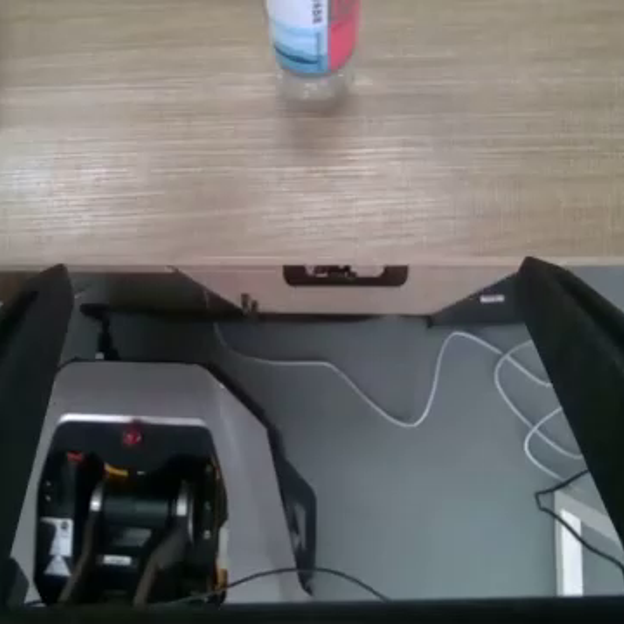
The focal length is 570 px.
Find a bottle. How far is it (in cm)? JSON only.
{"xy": [314, 71], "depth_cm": 36.3}
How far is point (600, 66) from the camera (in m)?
0.394
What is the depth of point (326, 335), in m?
1.166
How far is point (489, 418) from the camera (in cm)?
111.5
